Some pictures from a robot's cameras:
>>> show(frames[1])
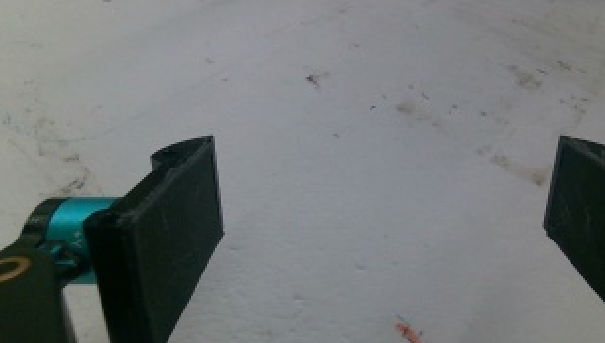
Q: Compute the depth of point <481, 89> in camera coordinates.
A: 217 mm
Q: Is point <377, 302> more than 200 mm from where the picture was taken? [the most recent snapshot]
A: no
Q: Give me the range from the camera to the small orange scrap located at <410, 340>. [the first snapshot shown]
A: 133 mm
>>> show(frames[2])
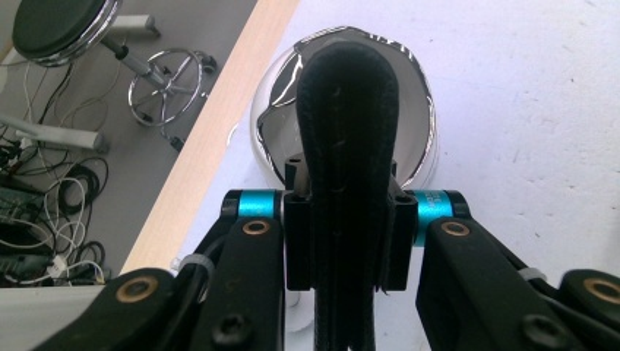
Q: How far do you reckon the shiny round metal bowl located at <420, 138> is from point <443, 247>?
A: 164 mm
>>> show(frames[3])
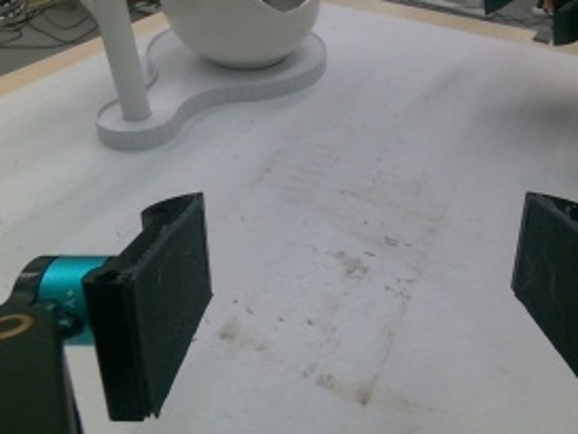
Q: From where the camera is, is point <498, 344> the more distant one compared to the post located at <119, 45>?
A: no
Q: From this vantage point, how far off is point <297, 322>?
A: 224 mm
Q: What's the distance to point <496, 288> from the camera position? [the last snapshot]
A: 239 mm
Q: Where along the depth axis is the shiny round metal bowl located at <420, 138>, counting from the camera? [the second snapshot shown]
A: 221 mm
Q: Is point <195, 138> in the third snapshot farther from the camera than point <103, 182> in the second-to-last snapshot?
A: no
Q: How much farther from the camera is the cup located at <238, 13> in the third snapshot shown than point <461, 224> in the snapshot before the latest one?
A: 270 mm
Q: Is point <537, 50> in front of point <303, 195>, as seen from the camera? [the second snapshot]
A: no
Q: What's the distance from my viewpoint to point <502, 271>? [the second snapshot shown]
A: 61 mm
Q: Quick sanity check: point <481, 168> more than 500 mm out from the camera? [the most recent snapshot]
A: no
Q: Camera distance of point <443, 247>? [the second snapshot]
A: 69 mm
